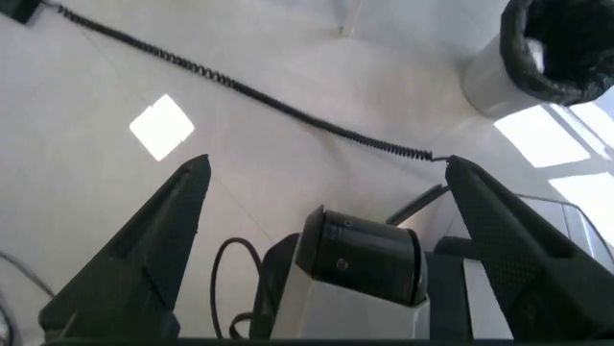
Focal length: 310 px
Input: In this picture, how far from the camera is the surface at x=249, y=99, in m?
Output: 0.910 meters
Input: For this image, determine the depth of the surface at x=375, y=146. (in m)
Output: 0.871 meters
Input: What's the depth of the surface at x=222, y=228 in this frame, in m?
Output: 0.891 meters
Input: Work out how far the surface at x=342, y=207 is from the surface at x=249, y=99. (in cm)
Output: 41.0 centimeters
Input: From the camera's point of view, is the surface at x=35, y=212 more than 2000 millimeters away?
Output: no
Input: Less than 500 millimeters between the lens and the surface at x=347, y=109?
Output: no
